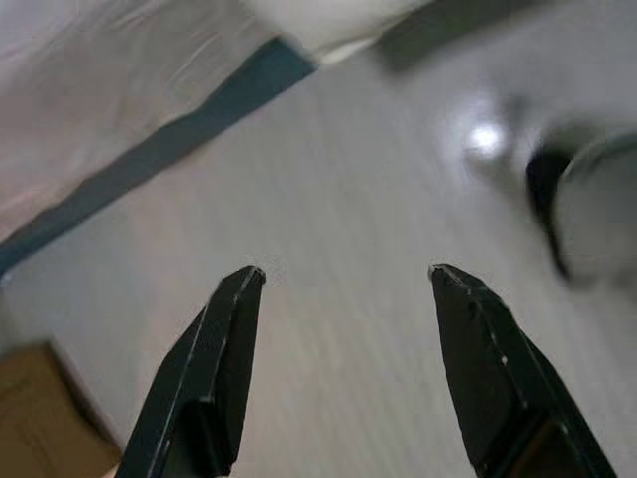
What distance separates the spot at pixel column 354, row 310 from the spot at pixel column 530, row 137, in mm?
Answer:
The distance is about 434 millimeters.
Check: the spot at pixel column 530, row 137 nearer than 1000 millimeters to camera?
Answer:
yes
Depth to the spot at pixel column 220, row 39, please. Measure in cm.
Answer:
Estimated at 42.1 centimeters.
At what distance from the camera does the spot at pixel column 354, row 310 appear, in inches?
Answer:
I'd say 32.0 inches.
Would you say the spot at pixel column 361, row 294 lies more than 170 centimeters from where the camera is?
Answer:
no
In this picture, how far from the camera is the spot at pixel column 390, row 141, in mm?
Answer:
I'd say 726 millimeters.
